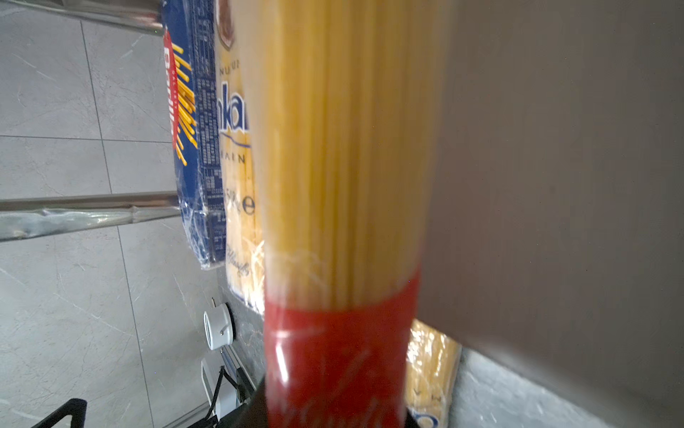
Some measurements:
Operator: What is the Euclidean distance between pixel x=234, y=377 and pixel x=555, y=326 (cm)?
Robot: 65.0cm.
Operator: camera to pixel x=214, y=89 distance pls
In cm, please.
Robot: 18.1cm.
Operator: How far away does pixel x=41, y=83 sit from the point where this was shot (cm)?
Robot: 42.8cm.
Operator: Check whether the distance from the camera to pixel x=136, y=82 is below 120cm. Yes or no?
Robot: Yes.
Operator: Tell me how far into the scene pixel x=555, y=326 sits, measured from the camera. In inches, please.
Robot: 2.5in.
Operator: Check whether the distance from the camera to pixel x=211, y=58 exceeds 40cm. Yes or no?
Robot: No.
